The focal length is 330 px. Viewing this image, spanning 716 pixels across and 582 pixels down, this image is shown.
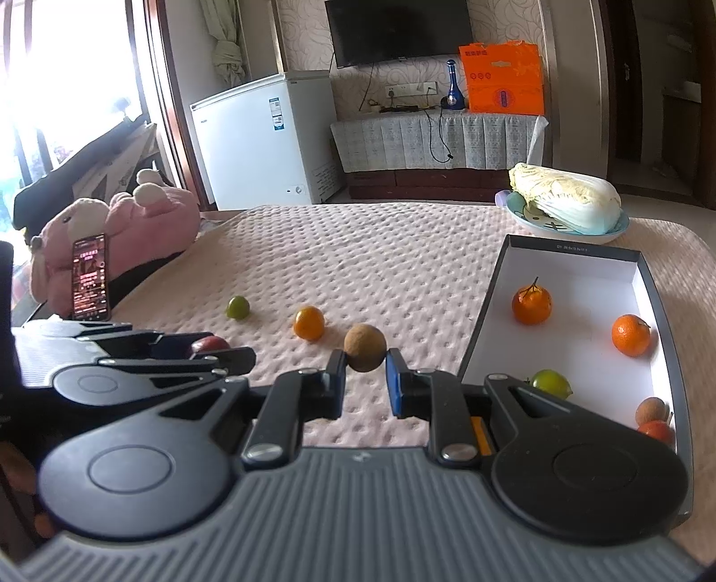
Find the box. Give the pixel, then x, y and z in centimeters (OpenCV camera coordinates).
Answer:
[577, 314], at (21.9, 4.0, 28.7)

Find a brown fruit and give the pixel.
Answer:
(365,340)

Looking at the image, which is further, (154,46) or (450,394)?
(154,46)

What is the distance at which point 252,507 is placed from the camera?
0.133ft

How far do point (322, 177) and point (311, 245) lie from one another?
1.623 metres

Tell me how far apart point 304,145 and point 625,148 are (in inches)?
116.44

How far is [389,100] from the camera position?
6.718ft

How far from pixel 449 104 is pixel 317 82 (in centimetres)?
84.0

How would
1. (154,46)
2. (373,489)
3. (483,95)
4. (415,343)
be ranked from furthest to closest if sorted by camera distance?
1. (154,46)
2. (483,95)
3. (415,343)
4. (373,489)

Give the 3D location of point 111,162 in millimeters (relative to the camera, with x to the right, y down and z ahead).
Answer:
(-986, -442, 972)

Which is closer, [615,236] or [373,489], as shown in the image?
[373,489]

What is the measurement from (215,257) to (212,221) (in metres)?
0.239

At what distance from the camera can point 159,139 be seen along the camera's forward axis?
1999 mm

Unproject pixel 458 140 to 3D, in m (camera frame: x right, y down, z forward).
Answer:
(0.510, -0.724, 1.636)

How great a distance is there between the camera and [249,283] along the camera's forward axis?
1.478 ft

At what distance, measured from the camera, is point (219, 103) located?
5.806 ft

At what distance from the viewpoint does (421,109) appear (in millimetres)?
1807

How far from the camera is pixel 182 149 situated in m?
2.068

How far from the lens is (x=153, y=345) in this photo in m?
0.190
